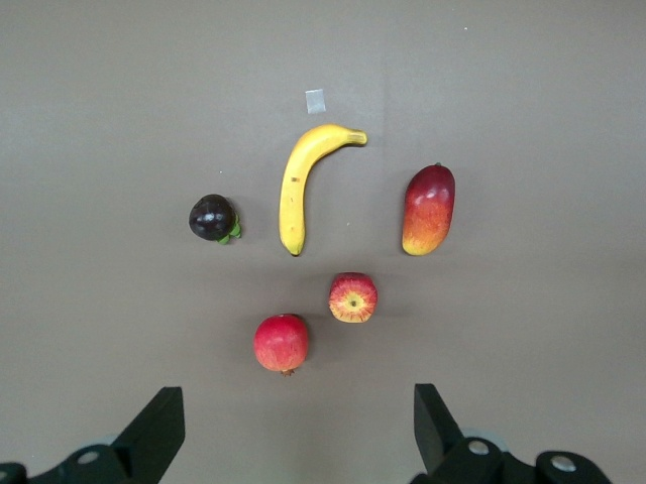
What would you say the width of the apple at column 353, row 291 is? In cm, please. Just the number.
6.3
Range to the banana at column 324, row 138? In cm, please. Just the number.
50.6
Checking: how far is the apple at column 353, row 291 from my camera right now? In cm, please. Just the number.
51.3
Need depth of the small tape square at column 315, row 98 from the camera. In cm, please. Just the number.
52.6
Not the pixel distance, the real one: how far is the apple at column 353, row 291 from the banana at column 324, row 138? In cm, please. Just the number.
20.3
